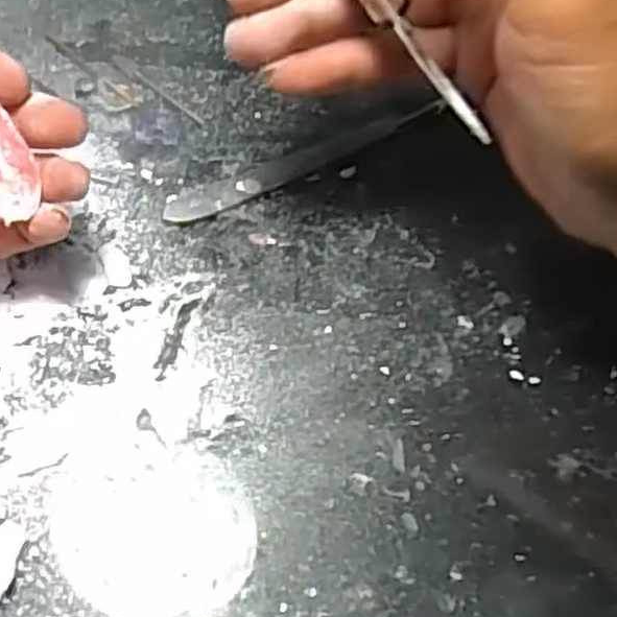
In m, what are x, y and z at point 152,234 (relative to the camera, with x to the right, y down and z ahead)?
(-0.058, -0.027, 0.286)

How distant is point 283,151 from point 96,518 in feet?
0.522

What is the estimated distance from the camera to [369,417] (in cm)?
26.2

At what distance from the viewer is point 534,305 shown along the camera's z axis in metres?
0.295

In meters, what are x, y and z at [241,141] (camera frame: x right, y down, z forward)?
(-0.027, -0.067, 0.315)

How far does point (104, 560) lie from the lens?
225 mm

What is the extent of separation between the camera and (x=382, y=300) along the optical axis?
0.936 ft

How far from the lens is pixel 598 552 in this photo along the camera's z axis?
0.250 meters

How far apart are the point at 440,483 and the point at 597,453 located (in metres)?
0.053

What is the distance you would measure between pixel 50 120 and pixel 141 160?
0.078 m

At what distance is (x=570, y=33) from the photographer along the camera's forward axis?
18.0 cm

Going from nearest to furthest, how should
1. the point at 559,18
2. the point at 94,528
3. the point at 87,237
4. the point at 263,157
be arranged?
the point at 559,18
the point at 94,528
the point at 87,237
the point at 263,157

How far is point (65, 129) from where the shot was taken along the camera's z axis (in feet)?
0.742

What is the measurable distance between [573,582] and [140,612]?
0.420 ft

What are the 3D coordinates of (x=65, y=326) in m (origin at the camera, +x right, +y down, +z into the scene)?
(-0.083, 0.006, 0.262)

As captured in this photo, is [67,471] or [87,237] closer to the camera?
[67,471]

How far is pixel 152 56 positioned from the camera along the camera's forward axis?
335mm

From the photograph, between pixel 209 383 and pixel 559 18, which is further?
pixel 209 383

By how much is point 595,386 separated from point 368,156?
11.9 cm

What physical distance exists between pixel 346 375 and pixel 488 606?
8.2 cm

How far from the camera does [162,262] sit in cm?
28.0

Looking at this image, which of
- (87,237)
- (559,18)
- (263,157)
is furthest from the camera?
(263,157)
